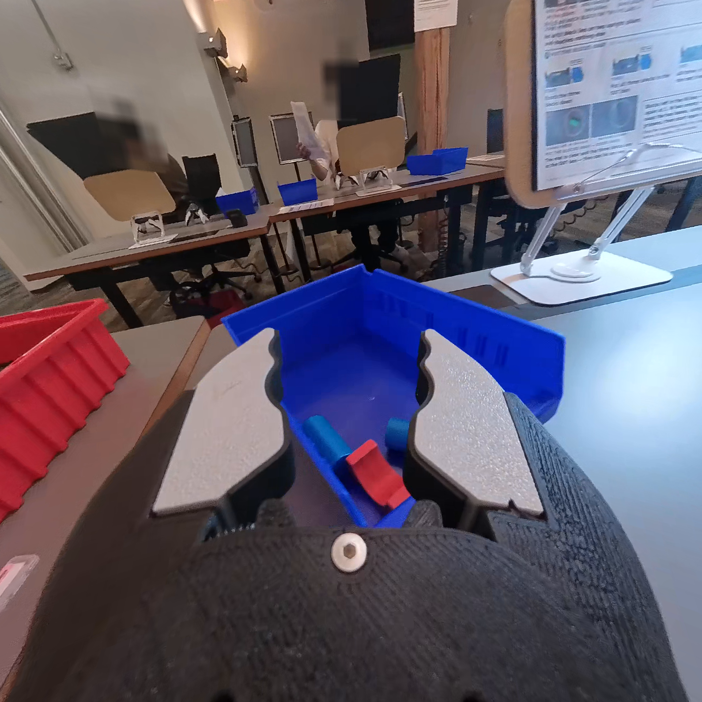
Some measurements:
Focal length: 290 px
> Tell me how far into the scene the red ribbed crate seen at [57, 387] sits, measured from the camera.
32.8 centimeters
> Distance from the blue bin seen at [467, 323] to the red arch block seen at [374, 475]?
17.7 centimeters
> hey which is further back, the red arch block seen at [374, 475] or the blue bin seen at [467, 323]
the blue bin
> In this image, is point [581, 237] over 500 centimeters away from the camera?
no
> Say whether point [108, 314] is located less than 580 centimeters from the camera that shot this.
yes
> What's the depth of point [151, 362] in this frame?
44.9 centimeters
